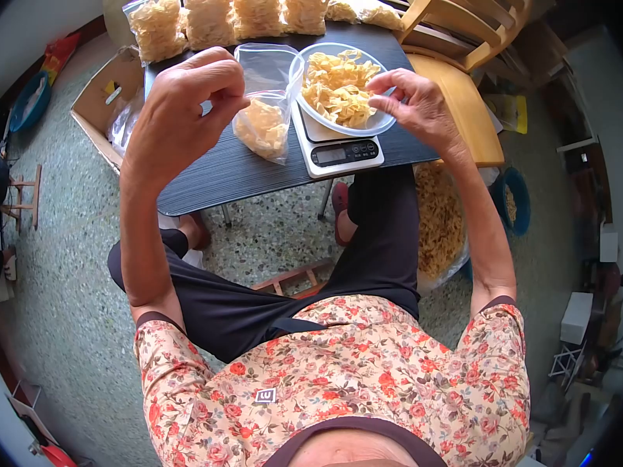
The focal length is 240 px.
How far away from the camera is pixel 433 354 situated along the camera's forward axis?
238 mm

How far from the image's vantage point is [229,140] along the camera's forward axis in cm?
34.0

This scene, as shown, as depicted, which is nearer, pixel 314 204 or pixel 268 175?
pixel 268 175

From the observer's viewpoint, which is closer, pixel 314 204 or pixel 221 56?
pixel 221 56

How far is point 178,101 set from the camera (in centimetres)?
11.9

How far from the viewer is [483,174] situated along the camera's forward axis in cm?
97.1

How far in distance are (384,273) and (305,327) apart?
0.670 ft

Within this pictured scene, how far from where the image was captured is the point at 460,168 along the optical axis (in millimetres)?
236

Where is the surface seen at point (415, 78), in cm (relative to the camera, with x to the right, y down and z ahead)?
(12.2, -17.6, 21.2)

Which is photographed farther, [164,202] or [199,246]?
[199,246]

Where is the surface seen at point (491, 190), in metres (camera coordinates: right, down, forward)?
(1.139, -0.261, 1.174)

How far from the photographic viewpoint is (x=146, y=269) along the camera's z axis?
0.220 m

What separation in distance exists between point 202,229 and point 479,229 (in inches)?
31.17

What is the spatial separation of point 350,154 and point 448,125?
178mm

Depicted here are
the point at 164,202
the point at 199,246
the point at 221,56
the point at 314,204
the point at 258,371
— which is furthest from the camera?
the point at 314,204

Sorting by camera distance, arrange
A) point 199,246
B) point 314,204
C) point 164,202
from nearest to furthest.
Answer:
1. point 164,202
2. point 199,246
3. point 314,204

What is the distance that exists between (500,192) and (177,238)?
164.7 centimetres

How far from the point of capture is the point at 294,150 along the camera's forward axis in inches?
14.55

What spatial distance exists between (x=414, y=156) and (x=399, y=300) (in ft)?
0.968

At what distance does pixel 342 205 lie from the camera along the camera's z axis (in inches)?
34.06

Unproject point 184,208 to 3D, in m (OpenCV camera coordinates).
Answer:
(-0.192, -0.037, 0.326)

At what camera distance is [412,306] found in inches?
18.51

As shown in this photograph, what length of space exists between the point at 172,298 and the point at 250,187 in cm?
21.0
